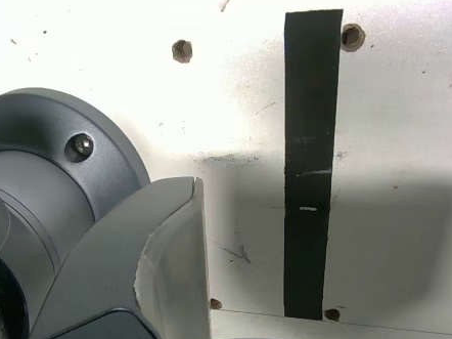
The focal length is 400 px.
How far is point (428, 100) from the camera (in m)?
0.148
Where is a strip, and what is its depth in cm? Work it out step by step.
Pixel: (309, 167)
Opposite edges: (285, 164), (333, 164)
Size in pixels = 333 - 285 = 48 px
Physical size ≈ 2.0 cm
Distance from the camera = focal length * physical size / size in pixels = 400 * 2.0 / 48 = 16.7 cm
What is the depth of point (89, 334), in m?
0.071
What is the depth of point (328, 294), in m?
0.205
